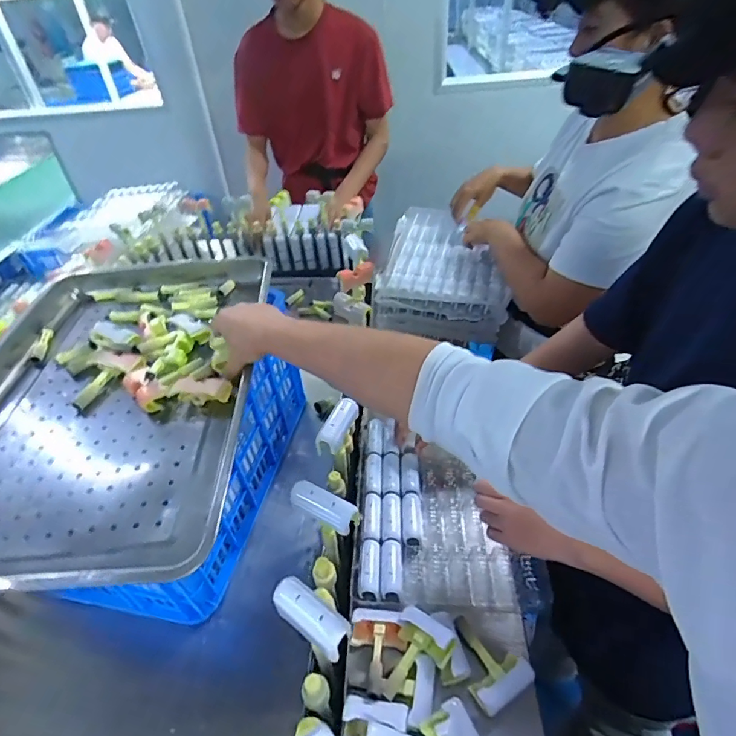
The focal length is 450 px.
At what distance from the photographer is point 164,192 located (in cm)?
137.8

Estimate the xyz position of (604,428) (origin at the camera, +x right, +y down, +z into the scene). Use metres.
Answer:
(0.136, 0.035, 0.261)

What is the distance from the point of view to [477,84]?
1.716 m

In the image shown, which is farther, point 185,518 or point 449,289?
point 449,289

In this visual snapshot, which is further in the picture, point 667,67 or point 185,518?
point 185,518

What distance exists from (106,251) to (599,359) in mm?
1043

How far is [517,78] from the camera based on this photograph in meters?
1.754

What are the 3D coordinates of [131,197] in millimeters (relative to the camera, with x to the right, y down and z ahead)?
(-712, -512, 1367)

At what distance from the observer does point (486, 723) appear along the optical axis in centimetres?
53.8

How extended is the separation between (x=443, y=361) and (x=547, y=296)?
52.4cm

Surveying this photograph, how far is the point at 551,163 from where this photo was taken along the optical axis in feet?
3.030

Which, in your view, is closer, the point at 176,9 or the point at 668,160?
the point at 668,160

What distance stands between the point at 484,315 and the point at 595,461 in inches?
28.30

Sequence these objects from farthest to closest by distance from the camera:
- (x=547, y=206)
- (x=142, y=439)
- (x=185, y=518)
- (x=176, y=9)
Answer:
(x=176, y=9), (x=547, y=206), (x=142, y=439), (x=185, y=518)

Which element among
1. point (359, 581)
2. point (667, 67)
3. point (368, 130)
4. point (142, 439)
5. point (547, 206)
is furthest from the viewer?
point (368, 130)

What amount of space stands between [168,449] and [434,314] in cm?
60.7

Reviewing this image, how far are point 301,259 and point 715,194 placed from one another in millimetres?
1092

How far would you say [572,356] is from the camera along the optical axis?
0.749 metres

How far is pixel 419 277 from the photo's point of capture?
3.371 feet

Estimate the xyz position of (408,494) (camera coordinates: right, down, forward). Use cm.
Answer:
(6.7, 20.7, 74.2)

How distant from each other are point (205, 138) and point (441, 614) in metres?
1.905

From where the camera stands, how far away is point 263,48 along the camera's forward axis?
1.290 metres

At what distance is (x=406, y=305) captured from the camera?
0.992m
